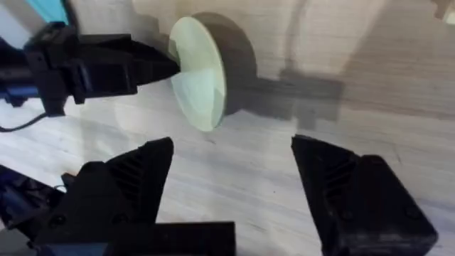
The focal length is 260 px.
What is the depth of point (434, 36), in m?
0.191
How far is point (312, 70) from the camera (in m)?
0.241
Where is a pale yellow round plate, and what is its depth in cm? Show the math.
Pixel: (200, 82)
Edge pixels: (194, 18), (202, 130)
Span in the image = √((202 - 194)² + (130 - 18)²) = 112 px
Actual span ≈ 11.2 cm
Depth = focal length × actual span / span in the image = 260 × 11.2 / 112 = 26.0 cm
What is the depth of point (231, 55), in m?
0.270
